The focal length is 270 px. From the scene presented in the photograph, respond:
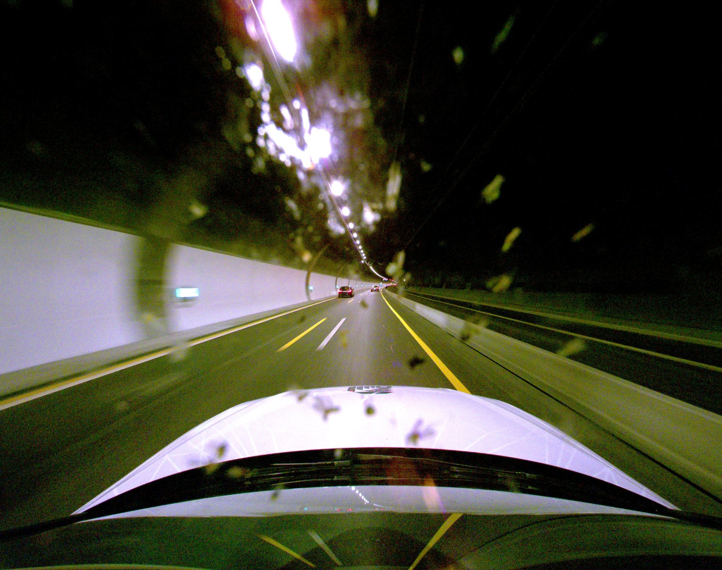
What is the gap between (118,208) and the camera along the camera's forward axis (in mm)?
6902

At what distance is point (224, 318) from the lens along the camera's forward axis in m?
12.3

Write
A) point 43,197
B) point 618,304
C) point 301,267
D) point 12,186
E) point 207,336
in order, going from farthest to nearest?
point 301,267 > point 618,304 > point 207,336 > point 43,197 > point 12,186

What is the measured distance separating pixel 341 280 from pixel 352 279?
1889 cm

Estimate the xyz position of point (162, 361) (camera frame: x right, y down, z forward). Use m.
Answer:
(-4.18, 1.59, 5.56)

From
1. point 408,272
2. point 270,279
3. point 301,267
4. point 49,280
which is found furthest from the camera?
point 408,272

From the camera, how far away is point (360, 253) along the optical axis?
47.7m

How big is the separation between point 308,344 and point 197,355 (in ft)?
8.12

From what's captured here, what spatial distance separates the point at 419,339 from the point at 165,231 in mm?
8612

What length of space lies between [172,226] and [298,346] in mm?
6080

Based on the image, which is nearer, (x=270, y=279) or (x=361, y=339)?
(x=361, y=339)

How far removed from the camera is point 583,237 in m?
12.2

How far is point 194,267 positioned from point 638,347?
1380cm

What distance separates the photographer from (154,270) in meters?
8.60

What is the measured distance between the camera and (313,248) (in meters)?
24.8

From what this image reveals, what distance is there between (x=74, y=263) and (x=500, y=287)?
74.1 ft

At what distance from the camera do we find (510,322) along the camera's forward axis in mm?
10540

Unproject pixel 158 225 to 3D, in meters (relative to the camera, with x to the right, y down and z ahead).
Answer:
(-6.37, -1.76, 8.27)

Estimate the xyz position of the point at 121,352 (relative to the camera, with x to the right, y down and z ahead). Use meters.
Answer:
(-5.53, 1.55, 6.11)

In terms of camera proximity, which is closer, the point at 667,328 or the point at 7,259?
the point at 7,259

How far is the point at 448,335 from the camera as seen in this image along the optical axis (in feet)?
26.2

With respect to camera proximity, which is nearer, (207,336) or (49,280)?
(49,280)

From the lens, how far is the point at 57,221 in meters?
5.76
